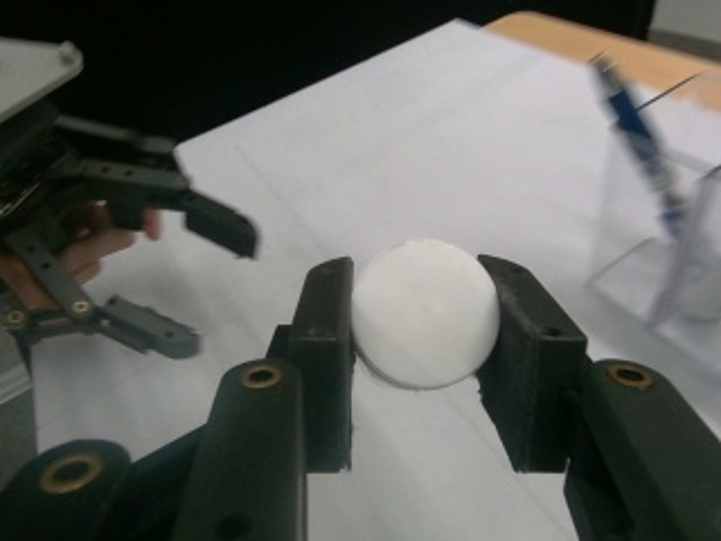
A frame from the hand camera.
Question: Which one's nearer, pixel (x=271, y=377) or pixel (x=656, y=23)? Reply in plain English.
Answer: Of pixel (x=271, y=377) and pixel (x=656, y=23), nearest the camera position is pixel (x=271, y=377).

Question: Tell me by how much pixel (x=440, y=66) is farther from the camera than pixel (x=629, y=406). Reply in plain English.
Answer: Depth-wise, pixel (x=440, y=66) exceeds pixel (x=629, y=406) by 42.4 centimeters.

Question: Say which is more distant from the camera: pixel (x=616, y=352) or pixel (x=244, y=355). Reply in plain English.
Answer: In terms of distance to the camera, between pixel (x=616, y=352) and pixel (x=244, y=355) the larger belongs to pixel (x=244, y=355).

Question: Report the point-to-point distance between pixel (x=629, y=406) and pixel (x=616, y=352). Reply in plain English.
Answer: Pixel (x=629, y=406) and pixel (x=616, y=352) sit about 20.1 centimeters from each other.

